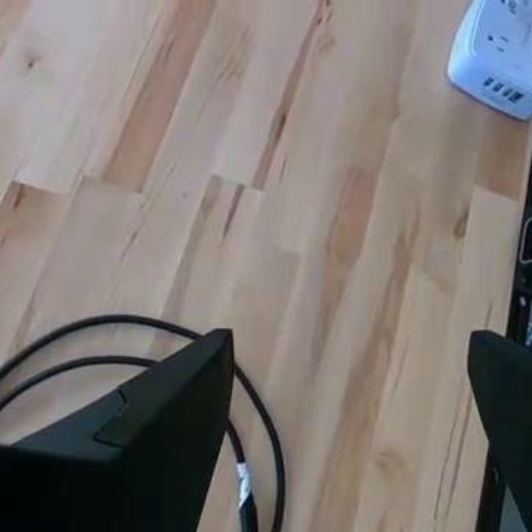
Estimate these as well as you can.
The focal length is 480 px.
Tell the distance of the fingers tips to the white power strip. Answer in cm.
About 40.7 cm straight-line.
